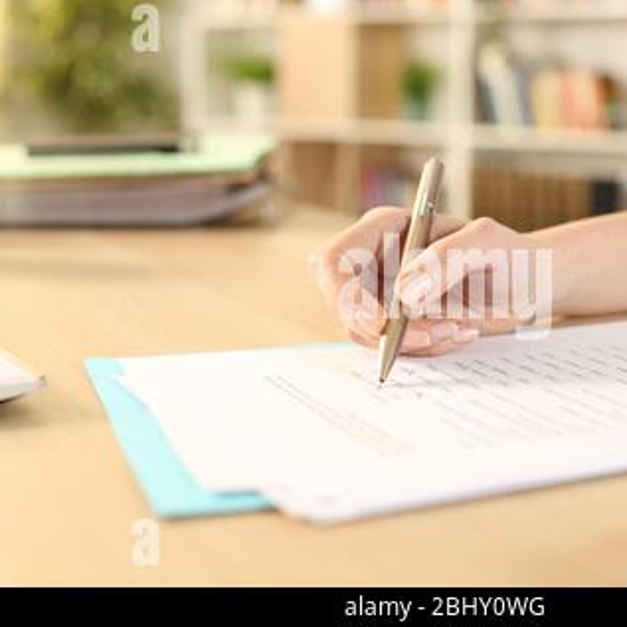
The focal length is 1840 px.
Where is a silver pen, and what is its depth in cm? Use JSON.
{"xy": [410, 248], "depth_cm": 114.1}
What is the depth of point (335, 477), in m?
0.894
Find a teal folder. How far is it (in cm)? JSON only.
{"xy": [159, 455], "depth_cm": 93.6}
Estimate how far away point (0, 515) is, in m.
0.876
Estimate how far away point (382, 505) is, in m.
0.870
